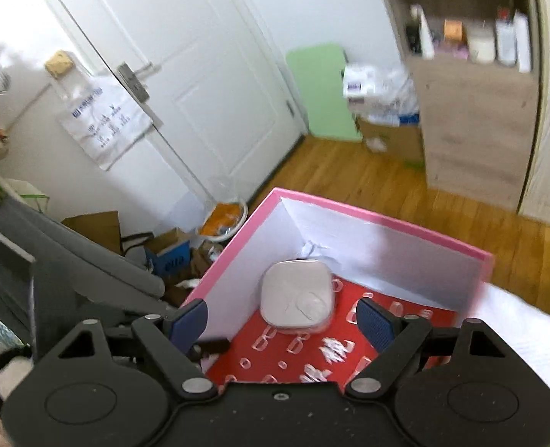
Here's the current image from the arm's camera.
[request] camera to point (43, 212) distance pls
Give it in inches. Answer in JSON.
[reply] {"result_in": 26.8}
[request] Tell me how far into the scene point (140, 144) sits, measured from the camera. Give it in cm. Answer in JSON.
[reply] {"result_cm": 110.6}
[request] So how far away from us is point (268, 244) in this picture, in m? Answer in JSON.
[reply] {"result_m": 0.294}
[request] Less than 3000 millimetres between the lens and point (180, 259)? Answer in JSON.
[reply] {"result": true}
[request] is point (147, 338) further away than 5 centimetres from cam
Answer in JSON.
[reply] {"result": true}
